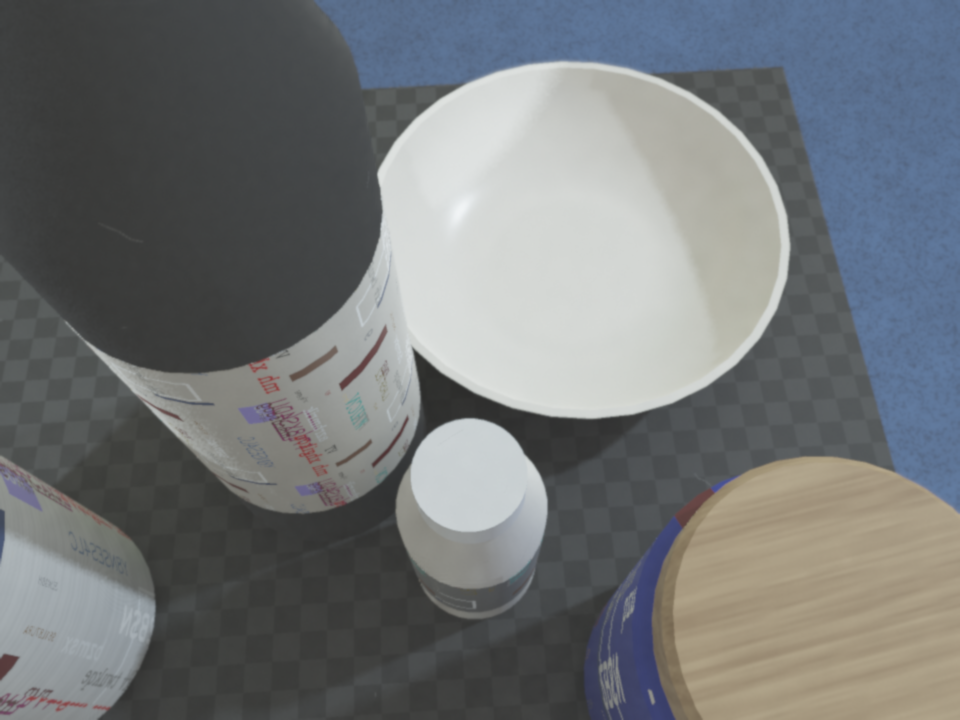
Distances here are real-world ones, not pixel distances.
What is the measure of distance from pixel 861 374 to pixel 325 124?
0.264 metres

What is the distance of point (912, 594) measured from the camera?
0.172 meters

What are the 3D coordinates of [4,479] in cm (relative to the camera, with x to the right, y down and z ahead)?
(-12.1, 3.0, 21.5)

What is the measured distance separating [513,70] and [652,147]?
68mm

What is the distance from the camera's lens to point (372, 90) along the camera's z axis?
0.401m

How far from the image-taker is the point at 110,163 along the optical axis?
127mm

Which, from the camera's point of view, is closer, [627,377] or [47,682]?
[47,682]

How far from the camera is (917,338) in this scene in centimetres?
130.1

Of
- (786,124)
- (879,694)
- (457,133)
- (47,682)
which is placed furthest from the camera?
(786,124)

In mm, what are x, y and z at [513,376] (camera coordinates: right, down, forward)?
(13, 6, 323)

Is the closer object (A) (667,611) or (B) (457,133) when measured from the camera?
(A) (667,611)

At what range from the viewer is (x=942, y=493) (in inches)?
47.17

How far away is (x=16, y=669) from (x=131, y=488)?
0.107 metres

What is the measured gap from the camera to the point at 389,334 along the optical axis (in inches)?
8.53

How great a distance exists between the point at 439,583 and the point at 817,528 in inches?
4.44

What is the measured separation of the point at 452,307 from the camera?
1.118 ft

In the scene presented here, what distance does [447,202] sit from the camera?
1.176 ft
